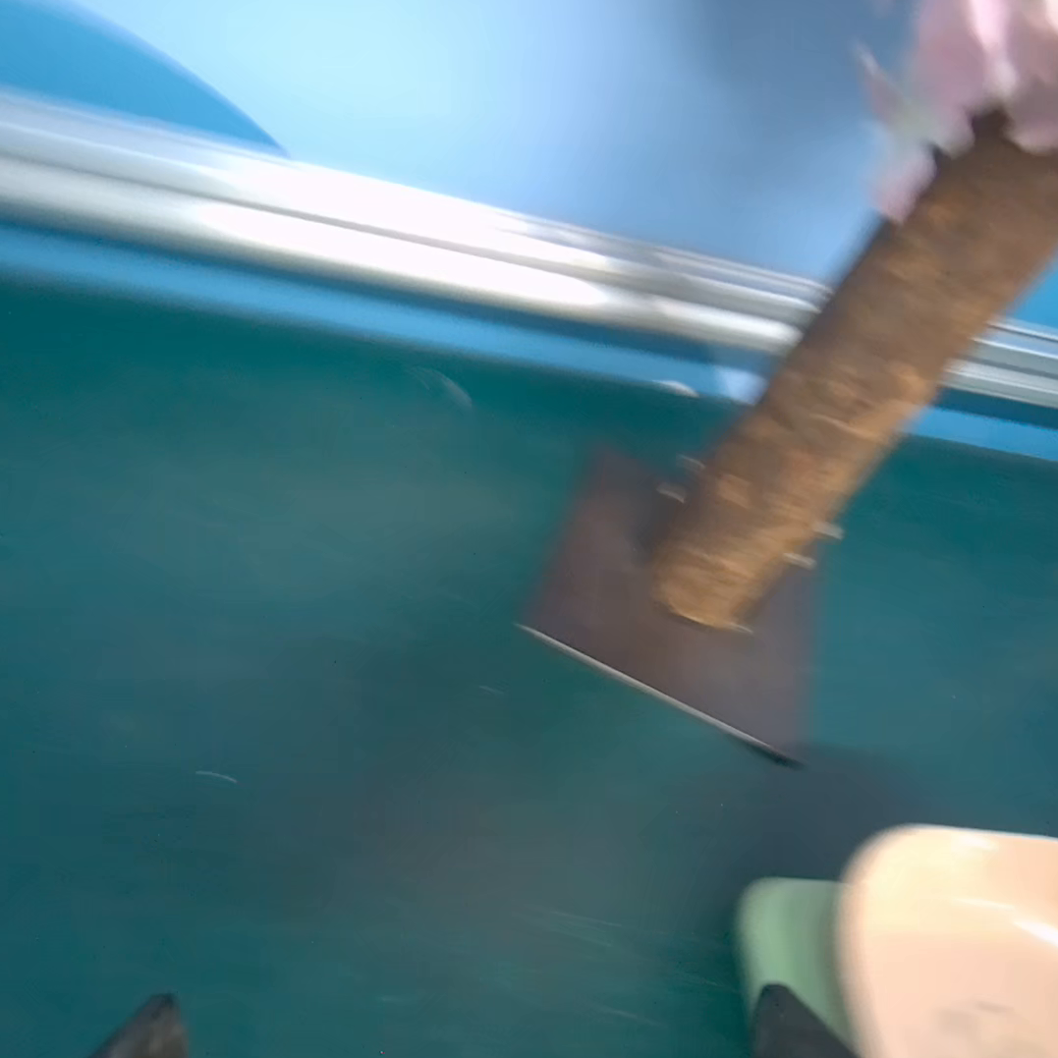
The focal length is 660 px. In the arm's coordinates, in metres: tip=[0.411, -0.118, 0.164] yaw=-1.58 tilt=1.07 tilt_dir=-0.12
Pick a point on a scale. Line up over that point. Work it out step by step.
Scale: at (786, 931)
Where the gripper would land: (379, 1055)
Gap right in the image ~ 0.148 m
Gap up in the image ~ 0.036 m
Image right, in the arm's axes = (cos(yaw), sin(yaw)) = (cos(-1.58), sin(-1.58)) = (-0.009, -1.000)
Image up, in the arm's axes = (-sin(yaw), cos(yaw)) = (1.000, -0.009)
Move = gap right * image right + gap up * image up = 0.148 * (-0.009, -1.000) + 0.036 * (1.000, -0.009) = (0.035, -0.148) m
Goal = tip + move = (0.411, -0.118) + (0.035, -0.148) = (0.446, -0.266) m
Distance to move = sqrt(0.035**2 + (-0.148)**2) = 0.152 m
Lined up already (within 0.02 m)? 0.152 >= 0.02, so no
